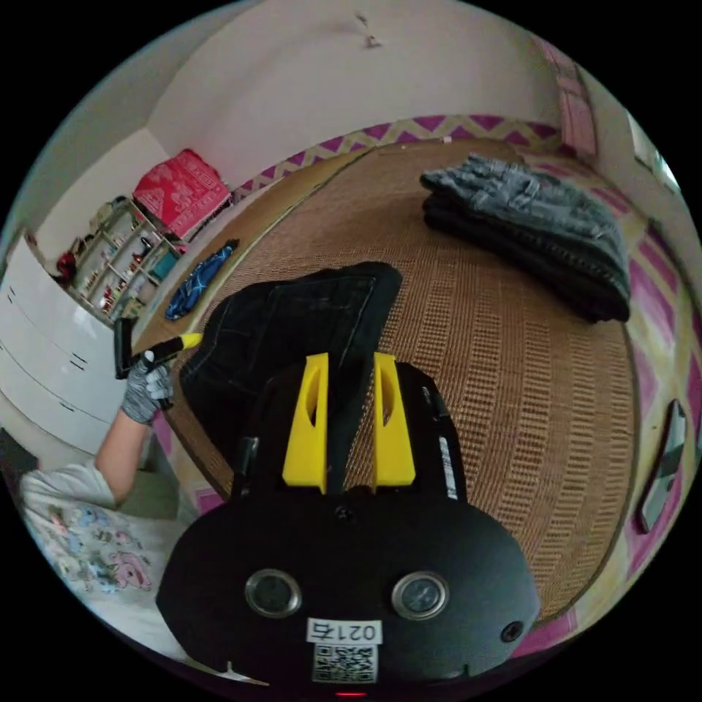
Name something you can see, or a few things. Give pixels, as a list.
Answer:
- black pants [292,329]
- crumpled dark blue patterned garment [197,274]

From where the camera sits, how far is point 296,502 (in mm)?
48
